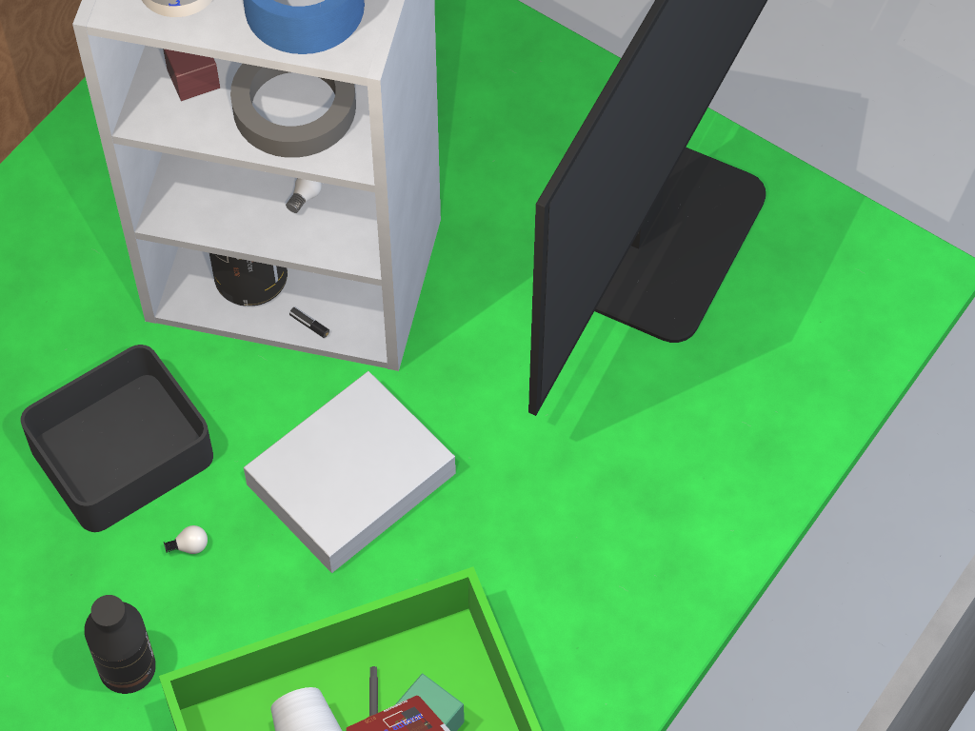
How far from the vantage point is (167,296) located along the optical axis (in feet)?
7.828

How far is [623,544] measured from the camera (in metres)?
2.264

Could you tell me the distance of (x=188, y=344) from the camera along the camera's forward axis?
237.2cm

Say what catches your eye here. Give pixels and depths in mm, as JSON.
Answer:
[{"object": "bottle", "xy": [119, 645], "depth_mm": 2105}, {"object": "battery", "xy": [308, 322], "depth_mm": 2360}]

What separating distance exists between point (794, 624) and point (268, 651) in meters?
0.977

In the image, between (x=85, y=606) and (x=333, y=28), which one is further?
(x=85, y=606)

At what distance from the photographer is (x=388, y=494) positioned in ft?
7.374

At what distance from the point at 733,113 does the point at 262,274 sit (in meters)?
1.156

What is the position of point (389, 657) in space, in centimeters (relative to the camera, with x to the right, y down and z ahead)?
(-9.1, 27.1, 220.4)

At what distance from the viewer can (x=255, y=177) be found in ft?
7.439

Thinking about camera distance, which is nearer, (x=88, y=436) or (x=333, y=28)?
(x=333, y=28)

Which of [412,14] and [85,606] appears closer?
[412,14]

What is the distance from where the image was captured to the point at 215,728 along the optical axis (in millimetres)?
2169

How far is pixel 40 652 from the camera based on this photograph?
2209 mm

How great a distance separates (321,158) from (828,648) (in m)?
1.131

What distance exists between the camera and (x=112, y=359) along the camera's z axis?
2.297m

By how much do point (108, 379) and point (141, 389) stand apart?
1.58 inches

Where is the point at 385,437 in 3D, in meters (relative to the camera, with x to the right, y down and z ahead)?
(-0.098, 0.069, 2.277)
